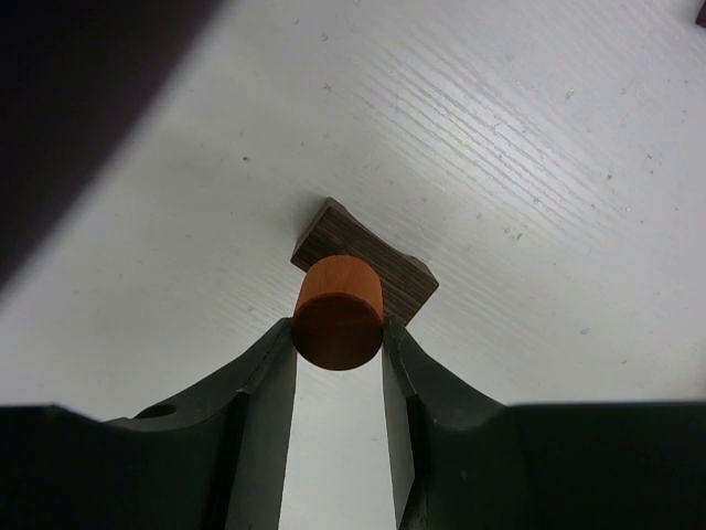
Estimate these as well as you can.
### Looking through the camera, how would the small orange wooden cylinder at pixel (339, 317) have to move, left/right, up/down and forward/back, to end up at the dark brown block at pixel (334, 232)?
0.003 m to the left, then 0.030 m up, then 0.046 m forward.

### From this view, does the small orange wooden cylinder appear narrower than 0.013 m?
No.

